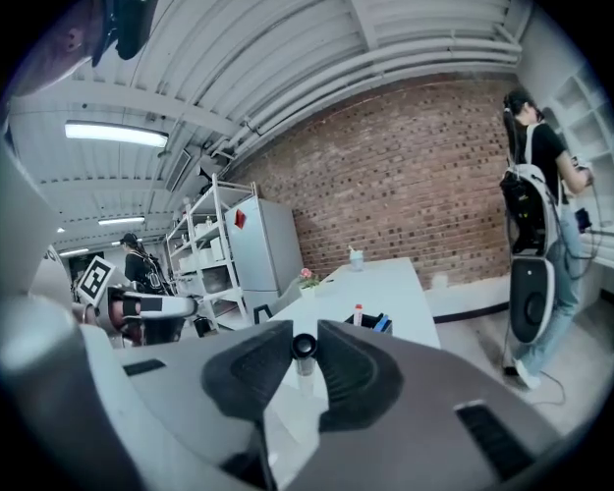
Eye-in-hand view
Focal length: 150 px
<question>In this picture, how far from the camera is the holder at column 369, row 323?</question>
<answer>27 cm</answer>
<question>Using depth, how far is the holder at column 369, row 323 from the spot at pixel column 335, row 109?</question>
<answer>200 cm</answer>
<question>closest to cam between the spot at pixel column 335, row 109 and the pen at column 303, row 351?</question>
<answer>the pen at column 303, row 351</answer>
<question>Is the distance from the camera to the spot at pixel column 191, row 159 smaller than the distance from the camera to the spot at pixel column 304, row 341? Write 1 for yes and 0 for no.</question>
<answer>0</answer>
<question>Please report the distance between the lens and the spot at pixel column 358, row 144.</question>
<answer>128 cm</answer>
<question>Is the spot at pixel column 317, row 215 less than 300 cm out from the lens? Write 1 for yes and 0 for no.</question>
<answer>1</answer>
